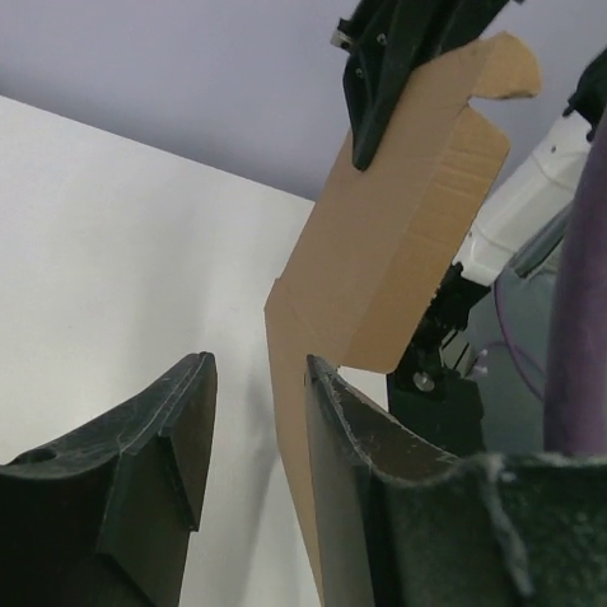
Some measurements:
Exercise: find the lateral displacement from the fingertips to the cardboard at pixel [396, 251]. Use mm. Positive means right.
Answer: +57
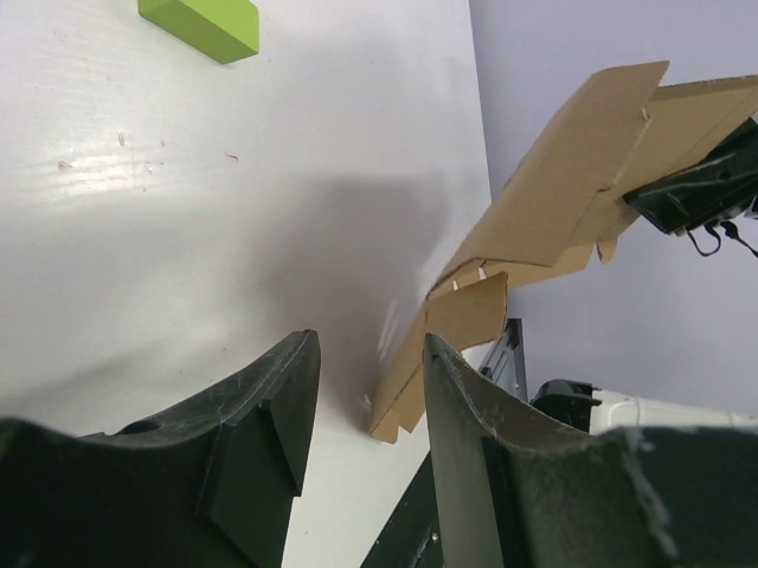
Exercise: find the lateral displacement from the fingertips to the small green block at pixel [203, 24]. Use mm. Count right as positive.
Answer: -81
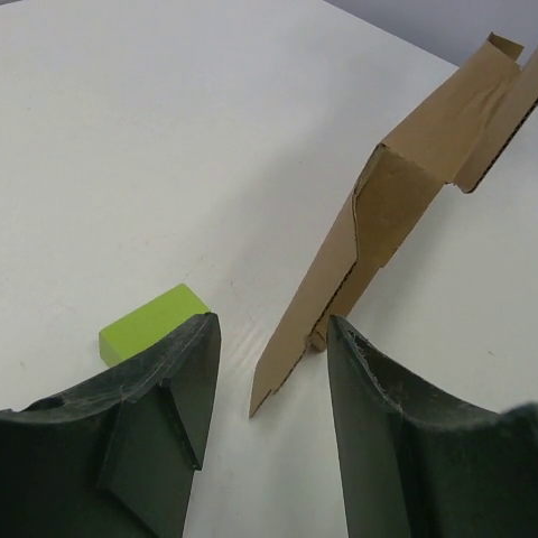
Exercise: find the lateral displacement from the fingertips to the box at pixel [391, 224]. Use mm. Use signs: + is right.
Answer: +48
